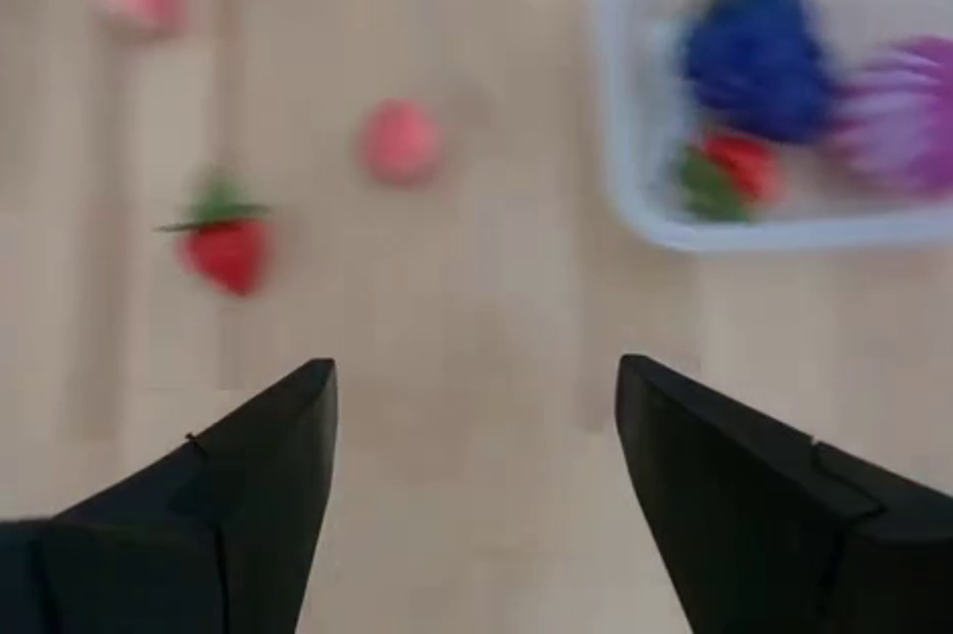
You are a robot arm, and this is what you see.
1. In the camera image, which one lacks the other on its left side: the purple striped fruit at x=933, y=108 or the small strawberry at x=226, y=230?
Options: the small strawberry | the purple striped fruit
the small strawberry
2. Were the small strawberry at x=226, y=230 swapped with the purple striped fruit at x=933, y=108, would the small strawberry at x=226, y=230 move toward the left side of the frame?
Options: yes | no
no
